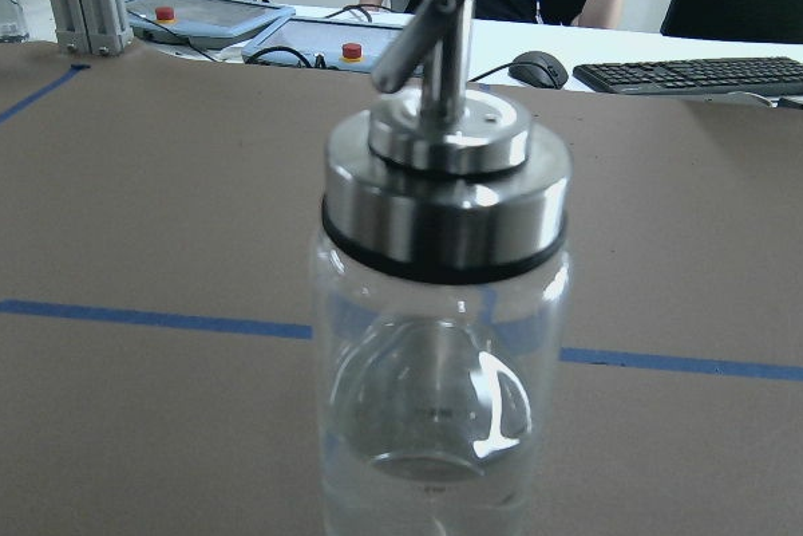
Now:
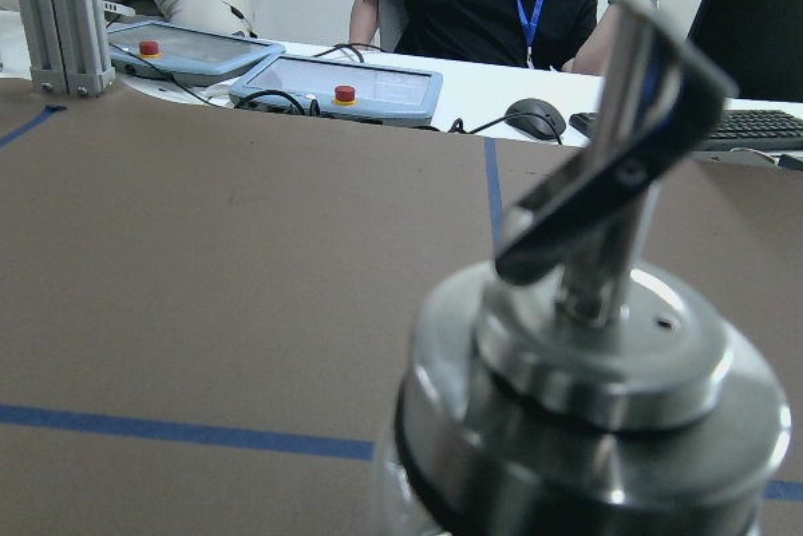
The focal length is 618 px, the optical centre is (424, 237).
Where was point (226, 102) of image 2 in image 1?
[239, 62]
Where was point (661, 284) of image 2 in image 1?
[500, 103]
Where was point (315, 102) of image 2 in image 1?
[320, 57]
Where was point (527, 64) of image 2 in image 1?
[536, 20]
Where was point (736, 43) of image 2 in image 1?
out of view
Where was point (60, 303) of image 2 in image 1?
[93, 226]
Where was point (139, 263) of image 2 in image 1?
[160, 194]
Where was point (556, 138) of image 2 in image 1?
[555, 88]
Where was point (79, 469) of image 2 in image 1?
[115, 349]
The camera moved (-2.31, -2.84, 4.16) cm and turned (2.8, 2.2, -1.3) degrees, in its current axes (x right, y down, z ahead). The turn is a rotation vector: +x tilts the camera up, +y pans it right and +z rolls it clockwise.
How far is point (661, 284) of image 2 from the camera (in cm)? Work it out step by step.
Same point in image 1: (500, 103)
Lens distortion: small
With the camera's turn undone = (500, 103) rotated by (-2.8, -2.2, 1.3) degrees = (478, 136)
Parallax in x = 478 - 661 = -183 px
Pixels from centre = 478 - 424 = 54 px
Depth = (focal length · move right - pixels from centre · move ahead) / parallax = (618 · (-2.31) - 54 · 4.16) / (-183) = (-1427.58 - 224.64) / (-183) = -1652.22 / (-183) = 9.0 cm
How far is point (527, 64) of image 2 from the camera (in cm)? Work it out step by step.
Same point in image 1: (536, 20)
Lens distortion: small
With the camera's turn undone = (536, 20) rotated by (-2.8, -2.2, 1.3) degrees = (515, 57)
Parallax in x = 515 - 527 = -12 px
Pixels from centre = 515 - 424 = 91 px
Depth = (focal length · move right - pixels from centre · move ahead) / parallax = (618 · (-2.31) - 91 · 4.16) / (-12) = (-1427.58 - 378.56) / (-12) = -1806.14 / (-12) = 150.5 cm
